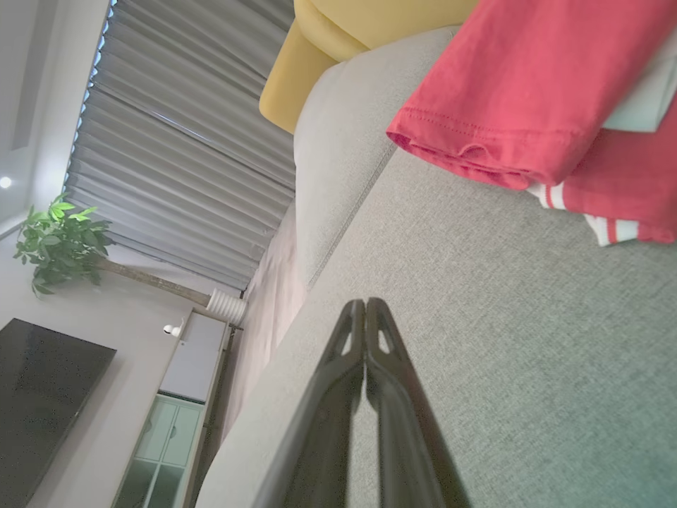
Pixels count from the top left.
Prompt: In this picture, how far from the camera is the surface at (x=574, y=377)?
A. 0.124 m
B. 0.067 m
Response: A. 0.124 m

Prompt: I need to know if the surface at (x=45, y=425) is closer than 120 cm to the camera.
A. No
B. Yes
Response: A. No

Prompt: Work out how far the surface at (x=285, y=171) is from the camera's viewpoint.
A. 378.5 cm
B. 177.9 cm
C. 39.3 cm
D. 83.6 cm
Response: A. 378.5 cm

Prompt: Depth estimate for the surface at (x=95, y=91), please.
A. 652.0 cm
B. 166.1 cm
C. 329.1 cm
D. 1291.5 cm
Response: C. 329.1 cm

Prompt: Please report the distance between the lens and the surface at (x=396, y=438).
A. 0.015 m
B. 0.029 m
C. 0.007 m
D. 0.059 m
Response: D. 0.059 m

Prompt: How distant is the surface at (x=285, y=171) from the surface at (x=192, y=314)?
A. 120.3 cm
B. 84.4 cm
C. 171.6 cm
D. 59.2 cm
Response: C. 171.6 cm

